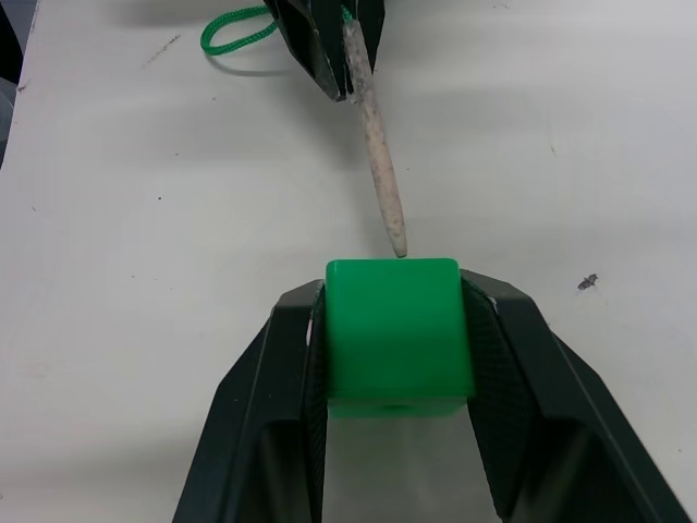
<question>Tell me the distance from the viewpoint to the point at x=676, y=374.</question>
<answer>The camera is 11.1 cm from the point at x=676, y=374.</answer>
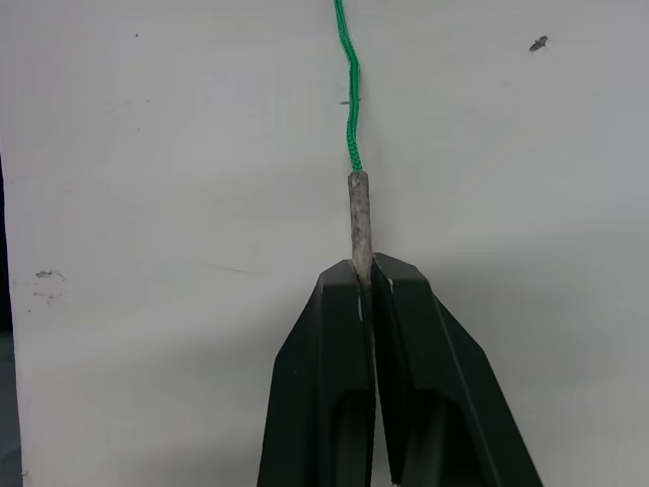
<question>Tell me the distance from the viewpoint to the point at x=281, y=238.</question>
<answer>The camera is 10.6 cm from the point at x=281, y=238.</answer>
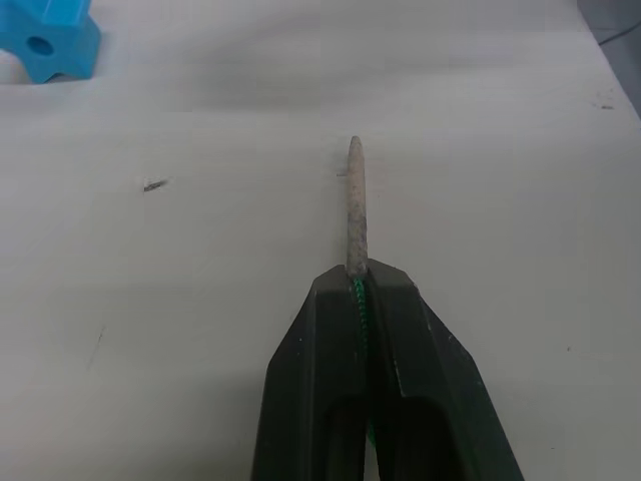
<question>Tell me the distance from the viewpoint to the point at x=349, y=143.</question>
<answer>The camera is 13.0 cm from the point at x=349, y=143.</answer>
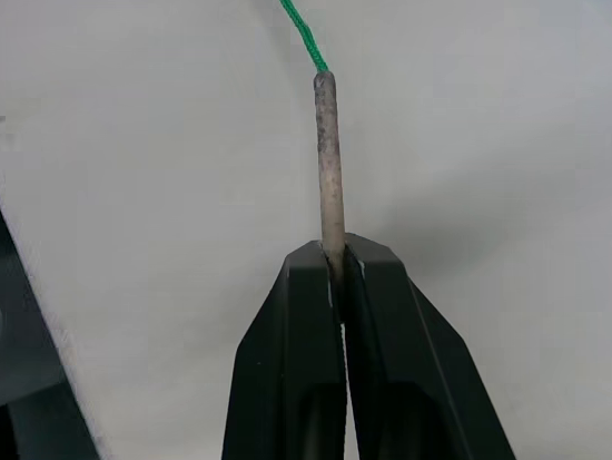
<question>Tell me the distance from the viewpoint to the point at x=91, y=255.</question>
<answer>The camera is 12.5 cm from the point at x=91, y=255.</answer>
